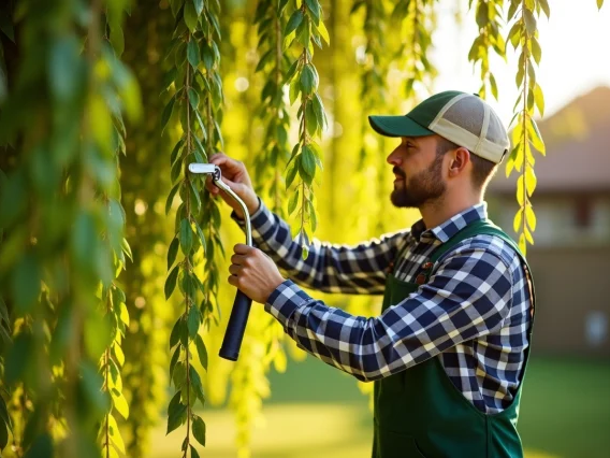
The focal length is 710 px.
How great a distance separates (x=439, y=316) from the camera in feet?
5.56

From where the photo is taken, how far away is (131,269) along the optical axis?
2797mm

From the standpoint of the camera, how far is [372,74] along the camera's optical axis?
2.76 meters

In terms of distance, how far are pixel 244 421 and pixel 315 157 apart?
1829mm

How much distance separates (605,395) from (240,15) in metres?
6.76

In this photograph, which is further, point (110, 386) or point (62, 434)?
point (62, 434)

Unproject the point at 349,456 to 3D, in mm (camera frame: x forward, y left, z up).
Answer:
(5331, -333, -1699)

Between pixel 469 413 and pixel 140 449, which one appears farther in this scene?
pixel 140 449

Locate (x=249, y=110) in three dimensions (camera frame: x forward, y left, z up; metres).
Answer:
(3.69, 0.29, 0.61)

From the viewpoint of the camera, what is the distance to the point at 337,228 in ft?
14.5

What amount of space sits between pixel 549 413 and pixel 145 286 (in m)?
5.54

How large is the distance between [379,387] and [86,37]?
1224 millimetres

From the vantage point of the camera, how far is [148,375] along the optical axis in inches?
114

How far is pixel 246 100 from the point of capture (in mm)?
3771

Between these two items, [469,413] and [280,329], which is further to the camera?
[280,329]

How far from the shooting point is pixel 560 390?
8528 millimetres

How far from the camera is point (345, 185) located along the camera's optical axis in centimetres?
454

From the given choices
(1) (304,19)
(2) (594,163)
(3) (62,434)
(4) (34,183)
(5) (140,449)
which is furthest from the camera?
(2) (594,163)

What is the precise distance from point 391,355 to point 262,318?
1.50m

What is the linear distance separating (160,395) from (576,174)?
11927mm

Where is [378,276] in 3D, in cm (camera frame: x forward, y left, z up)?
(238, -25, -16)

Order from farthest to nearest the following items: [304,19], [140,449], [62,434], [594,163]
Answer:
[594,163]
[140,449]
[62,434]
[304,19]

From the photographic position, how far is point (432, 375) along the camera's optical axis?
179 cm
